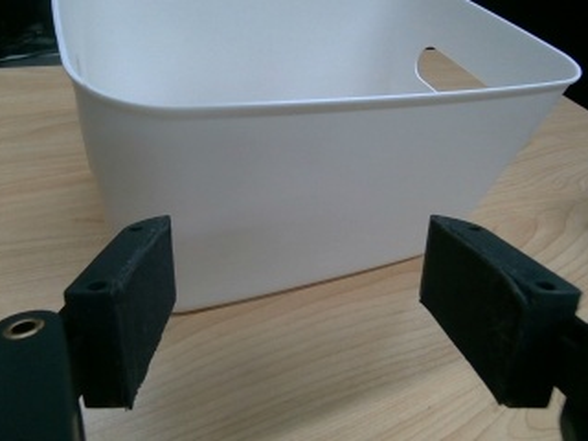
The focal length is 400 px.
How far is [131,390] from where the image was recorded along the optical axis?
0.232 ft

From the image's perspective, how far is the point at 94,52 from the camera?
0.247 meters

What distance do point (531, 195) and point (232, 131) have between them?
14.22 inches

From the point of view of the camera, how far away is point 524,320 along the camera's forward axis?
0.072 metres

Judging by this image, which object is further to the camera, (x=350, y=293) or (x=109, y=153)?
(x=350, y=293)

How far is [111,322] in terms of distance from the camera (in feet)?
0.215

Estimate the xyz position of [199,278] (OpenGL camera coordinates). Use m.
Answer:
(-0.050, -0.030, -0.205)

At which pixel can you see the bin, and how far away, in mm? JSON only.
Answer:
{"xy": [302, 173], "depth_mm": 173}

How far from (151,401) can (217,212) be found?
109mm

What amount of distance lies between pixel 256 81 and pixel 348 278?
0.574 feet

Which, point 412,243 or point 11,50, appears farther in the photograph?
point 11,50

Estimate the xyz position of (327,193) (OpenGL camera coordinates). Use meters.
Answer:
(0.016, 0.013, -0.191)

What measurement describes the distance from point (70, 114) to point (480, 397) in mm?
387

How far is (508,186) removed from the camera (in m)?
0.404

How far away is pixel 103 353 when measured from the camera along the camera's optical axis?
6.7 cm

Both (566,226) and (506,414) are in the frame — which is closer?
(506,414)

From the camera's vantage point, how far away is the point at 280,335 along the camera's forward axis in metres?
0.242

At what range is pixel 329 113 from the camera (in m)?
0.152
